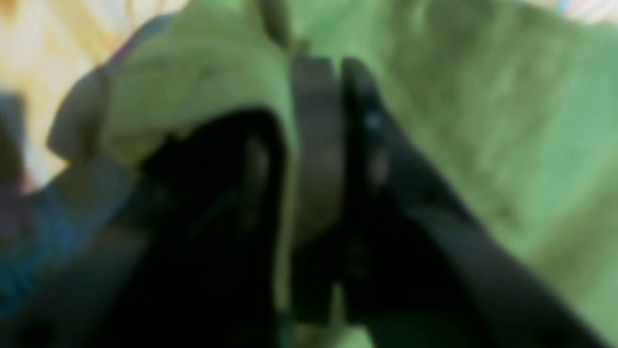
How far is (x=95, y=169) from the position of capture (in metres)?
0.128

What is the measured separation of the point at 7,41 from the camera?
0.402ft

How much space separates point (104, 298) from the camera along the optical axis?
0.072 meters

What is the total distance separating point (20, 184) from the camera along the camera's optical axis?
123 millimetres

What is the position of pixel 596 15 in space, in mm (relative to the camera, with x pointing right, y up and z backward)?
(82, 45, -174)

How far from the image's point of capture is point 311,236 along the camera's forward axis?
10.3 centimetres

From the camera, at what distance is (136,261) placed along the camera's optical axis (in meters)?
0.078

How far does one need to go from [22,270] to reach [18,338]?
61 mm

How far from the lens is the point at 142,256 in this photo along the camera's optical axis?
79 mm

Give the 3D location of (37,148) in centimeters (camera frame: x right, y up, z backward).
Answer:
(-5.4, 0.5, -12.5)

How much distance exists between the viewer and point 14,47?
4.84 inches

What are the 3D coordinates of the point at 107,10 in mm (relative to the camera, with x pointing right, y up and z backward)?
(-43, 34, -129)

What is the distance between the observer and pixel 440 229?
8.1 centimetres

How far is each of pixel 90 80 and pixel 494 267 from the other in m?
0.091
